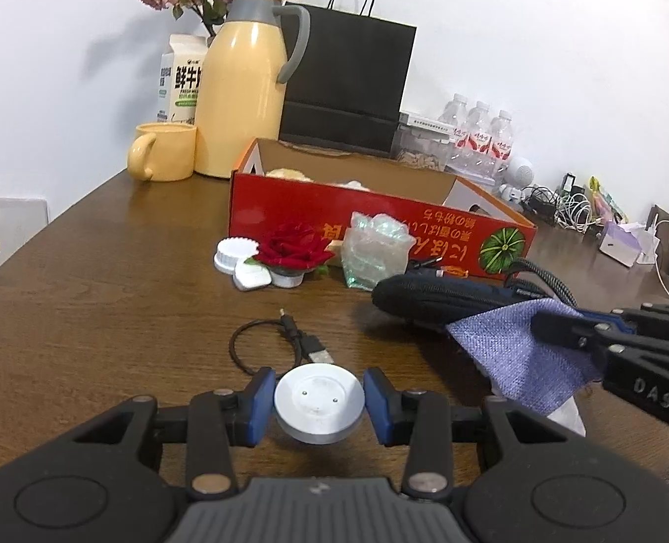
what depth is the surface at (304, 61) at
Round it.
About 60 cm.
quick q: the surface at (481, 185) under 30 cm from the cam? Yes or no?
No.
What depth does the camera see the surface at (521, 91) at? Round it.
About 76 cm.
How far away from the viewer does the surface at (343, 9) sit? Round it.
About 64 cm.
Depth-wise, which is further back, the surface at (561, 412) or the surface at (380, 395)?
The surface at (561, 412).
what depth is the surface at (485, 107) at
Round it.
About 75 cm.
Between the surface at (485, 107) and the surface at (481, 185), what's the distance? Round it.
About 21 cm.
